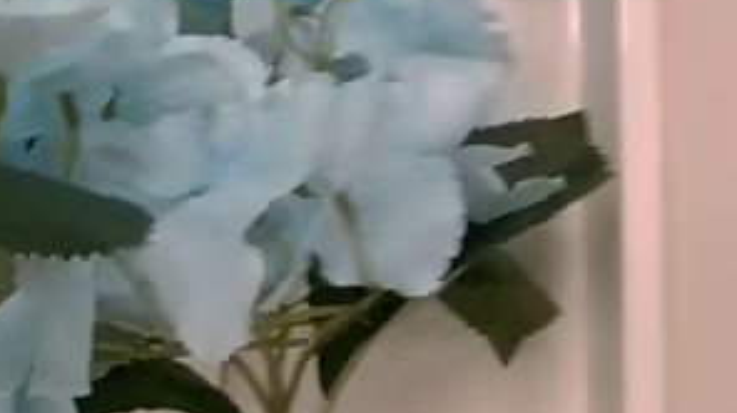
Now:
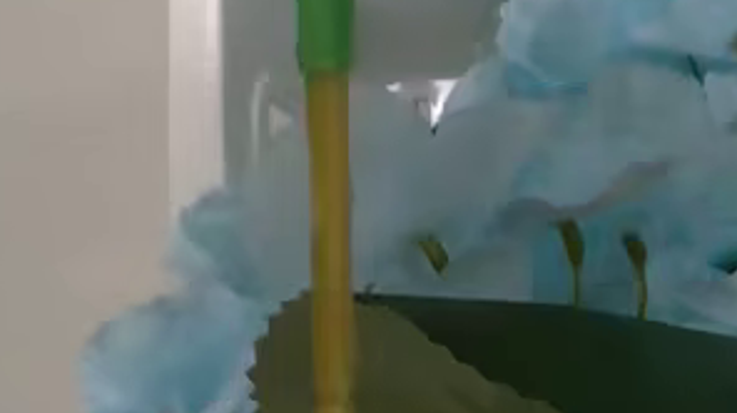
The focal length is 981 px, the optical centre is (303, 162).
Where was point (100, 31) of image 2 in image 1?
out of view
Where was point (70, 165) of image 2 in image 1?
out of view
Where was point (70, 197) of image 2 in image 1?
out of view
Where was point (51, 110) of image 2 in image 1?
out of view
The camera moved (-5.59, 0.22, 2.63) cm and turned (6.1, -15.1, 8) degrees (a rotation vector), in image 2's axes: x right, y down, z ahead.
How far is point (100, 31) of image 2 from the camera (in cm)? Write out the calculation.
Same point in image 1: out of view, so can't triangulate
Depth ≈ 40.6 cm
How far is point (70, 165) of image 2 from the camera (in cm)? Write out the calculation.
Same point in image 1: out of view, so can't triangulate
Depth ≈ 39.5 cm
